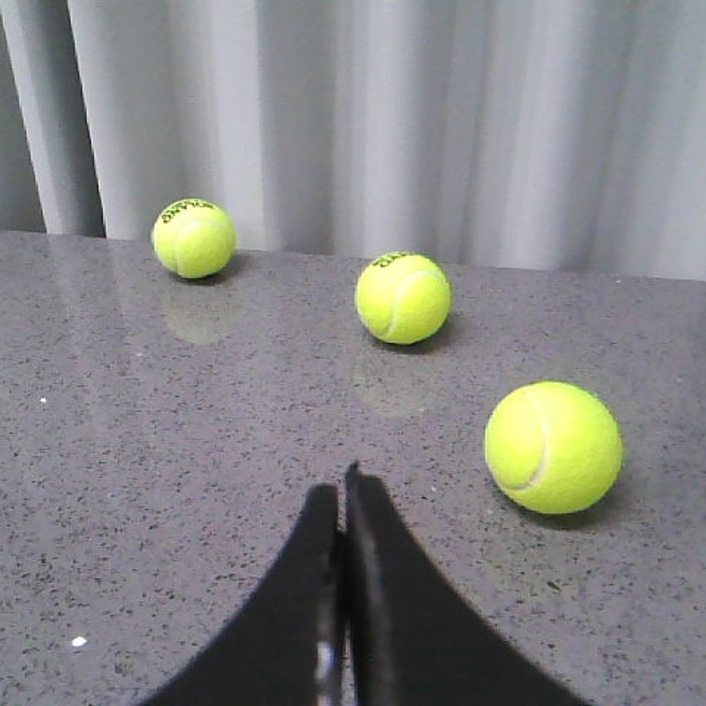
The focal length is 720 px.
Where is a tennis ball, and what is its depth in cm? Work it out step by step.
Location: (552, 434)
Endpoints: (524, 506), (582, 390)
Size in pixels = √((582 - 524)² + (506 - 390)²) = 130 px
Physical size ≈ 6.4 cm
Depth = focal length × physical size / size in pixels = 720 × 6.4 / 130 = 35.4 cm
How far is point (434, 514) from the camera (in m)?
0.372
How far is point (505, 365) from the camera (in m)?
0.503
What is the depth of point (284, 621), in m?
0.076
